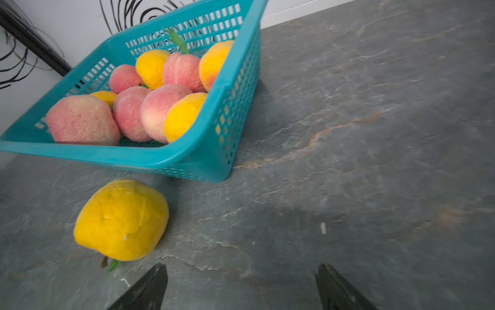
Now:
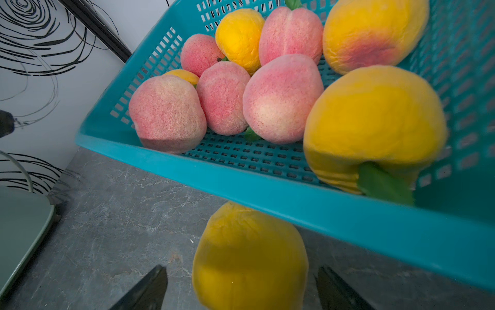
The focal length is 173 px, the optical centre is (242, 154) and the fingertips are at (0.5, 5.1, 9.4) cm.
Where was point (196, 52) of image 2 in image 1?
[120, 78]
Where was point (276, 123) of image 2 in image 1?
[156, 127]
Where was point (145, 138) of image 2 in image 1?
[58, 140]
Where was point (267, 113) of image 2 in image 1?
[149, 121]
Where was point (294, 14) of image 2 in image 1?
[181, 57]
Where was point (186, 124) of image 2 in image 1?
[95, 130]
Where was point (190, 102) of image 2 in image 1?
[100, 114]
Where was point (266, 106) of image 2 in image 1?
[148, 116]
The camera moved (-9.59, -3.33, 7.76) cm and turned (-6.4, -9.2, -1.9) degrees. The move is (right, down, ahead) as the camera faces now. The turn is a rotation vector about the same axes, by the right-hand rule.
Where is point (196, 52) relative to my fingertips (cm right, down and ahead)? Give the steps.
Same point in image 1: (120, 78)
Lens distortion: small
With the camera's turn undone = (120, 78) rotated by (6.4, 9.2, 1.9) degrees = (155, 59)
Disparity in x = 155 - 196 = -41 px
Pixels from centre = 155 - 242 = -87 px
Depth = (focal length * move right - pixels from centre * move ahead) / disparity = (173 * (-9.59) - (-87) * 7.76) / (-41) = (-1659.07 - (-675.12)) / (-41) = -983.95 / (-41) = 24.0 cm
Right of the camera ~ -6.4 cm
Down from the camera ~ -13.2 cm
From the fingertips = (right, down, depth) - fingertips = (-6.4, -13.2, 24.0) - (0.5, 5.1, 9.4) = (-6.9, -18.3, 14.6) cm
Between the fingers? no
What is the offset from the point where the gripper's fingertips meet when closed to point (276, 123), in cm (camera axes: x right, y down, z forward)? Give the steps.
Same point in image 1: (156, 127)
Lens distortion: small
With the camera's turn undone = (156, 127) rotated by (6.4, 9.2, 1.9) degrees = (188, 107)
Disparity in x = 188 - 276 = -88 px
Pixels from centre = 188 - 242 = -54 px
Depth = (focal length * move right - pixels from centre * move ahead) / disparity = (173 * (-9.59) - (-54) * 7.76) / (-88) = (-1659.07 - (-419.04)) / (-88) = -1240.03 / (-88) = 14.1 cm
Right of the camera = (x - centre x) * depth / focal length = (276 - 242) * 14.1 / 173 = 2.8 cm
Down from the camera = (y - centre y) * depth / focal length = (123 - 154) * 14.1 / 173 = -2.5 cm
From the fingertips = (right, down, depth) - fingertips = (2.8, -2.5, 14.1) - (0.5, 5.1, 9.4) = (2.3, -7.6, 4.7) cm
Between the fingers? no
